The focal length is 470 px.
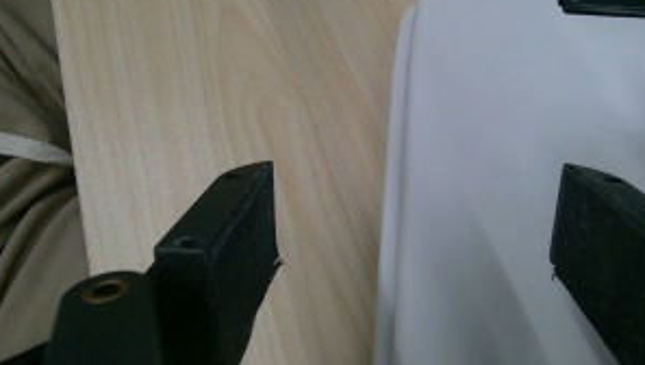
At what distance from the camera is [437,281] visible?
0.13 metres

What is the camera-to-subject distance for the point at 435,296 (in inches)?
4.89

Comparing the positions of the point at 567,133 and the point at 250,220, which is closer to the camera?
the point at 250,220

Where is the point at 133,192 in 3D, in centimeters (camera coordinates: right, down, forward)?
(-6.6, 0.3, 17.5)

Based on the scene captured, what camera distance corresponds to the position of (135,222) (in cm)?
17.0

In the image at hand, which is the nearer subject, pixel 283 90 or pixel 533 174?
pixel 533 174

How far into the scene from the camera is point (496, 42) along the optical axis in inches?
6.00

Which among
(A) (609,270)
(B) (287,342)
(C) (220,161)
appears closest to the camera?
(A) (609,270)

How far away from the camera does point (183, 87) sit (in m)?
0.19

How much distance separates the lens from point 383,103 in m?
0.18

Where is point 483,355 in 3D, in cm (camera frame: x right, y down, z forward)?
(4.1, 4.3, 11.7)

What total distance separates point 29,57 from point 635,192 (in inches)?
13.06

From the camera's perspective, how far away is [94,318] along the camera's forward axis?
0.07 m

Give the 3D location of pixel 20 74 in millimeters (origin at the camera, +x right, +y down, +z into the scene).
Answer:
(-184, -66, 304)

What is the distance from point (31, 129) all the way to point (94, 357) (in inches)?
11.26

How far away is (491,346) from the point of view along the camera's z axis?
0.12 meters

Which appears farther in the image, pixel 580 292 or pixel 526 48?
pixel 526 48

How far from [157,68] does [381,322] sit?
13.2 centimetres

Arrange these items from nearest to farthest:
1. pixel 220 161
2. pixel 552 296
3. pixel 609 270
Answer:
pixel 609 270, pixel 552 296, pixel 220 161

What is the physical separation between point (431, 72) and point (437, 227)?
2.06 inches

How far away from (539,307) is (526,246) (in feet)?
0.05

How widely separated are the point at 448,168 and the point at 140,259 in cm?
10.5

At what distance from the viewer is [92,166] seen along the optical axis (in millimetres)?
180
